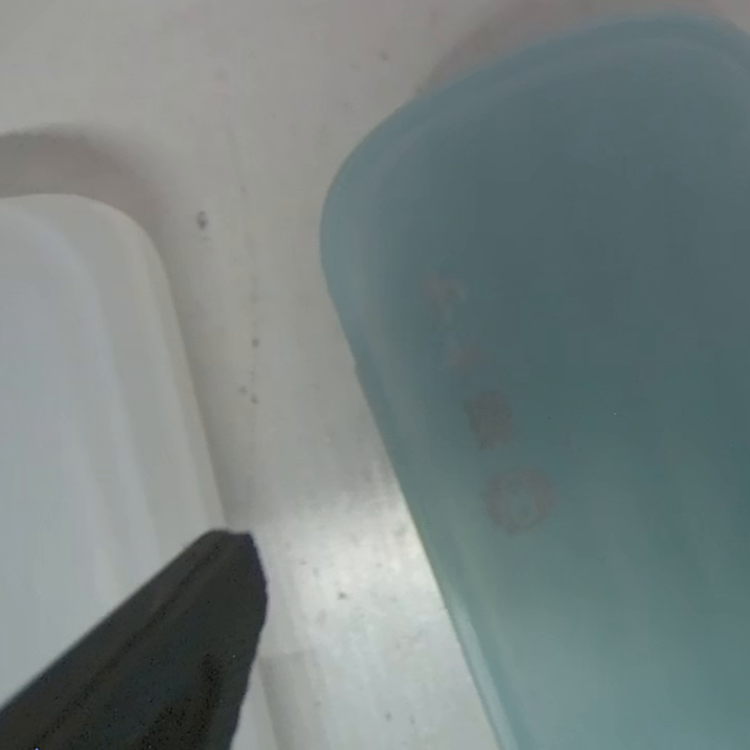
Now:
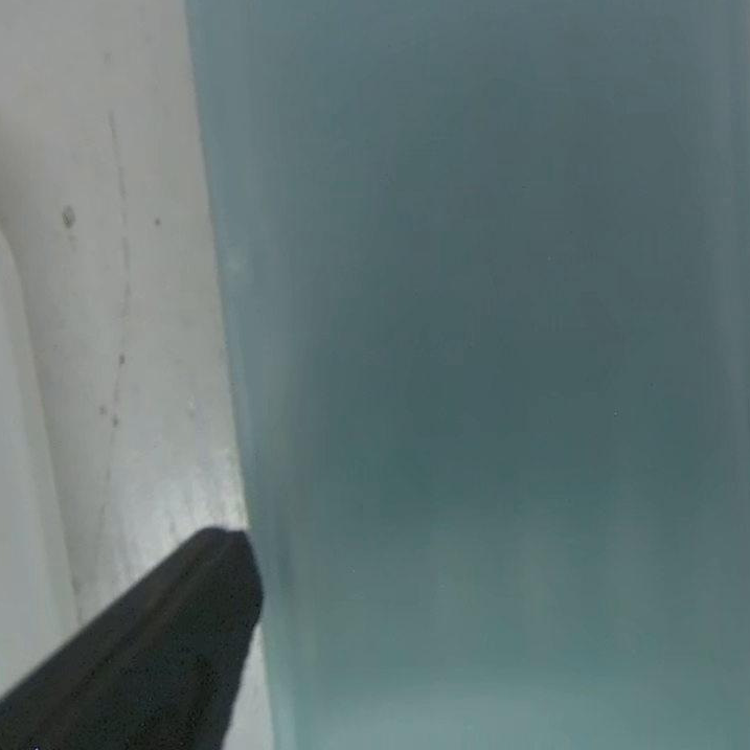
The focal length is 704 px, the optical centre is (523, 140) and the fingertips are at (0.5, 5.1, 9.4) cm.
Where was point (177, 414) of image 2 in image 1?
[304, 389]
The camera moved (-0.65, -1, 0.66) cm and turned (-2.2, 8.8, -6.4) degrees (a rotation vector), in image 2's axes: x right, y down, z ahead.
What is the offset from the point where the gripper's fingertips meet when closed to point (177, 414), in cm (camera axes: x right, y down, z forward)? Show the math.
In image 1: (304, 389)
Lens distortion: small
Corrected for the turn = (304, 389) rotated by (2.2, -8.8, 6.4) degrees = (155, 341)
Shift in y = 341 - 414 = -73 px
Pixels from centre = 341 - 140 = 201 px
Depth = (focal length * move down - pixels from centre * move ahead) / shift = (704 * (-1) - 201 * 0.66) / (-73) = (-704 - 132.66) / (-73) = -836.66 / (-73) = 11.5 cm
Right of the camera ≈ -5.7 cm
Down from the camera ≈ 4.2 cm
Offset = (right, down, depth) - fingertips = (-5.7, 4.2, 11.5) - (0.5, 5.1, 9.4) = (-6.2, -0.9, 2.1) cm
Would the fingertips close on that exact spot? no
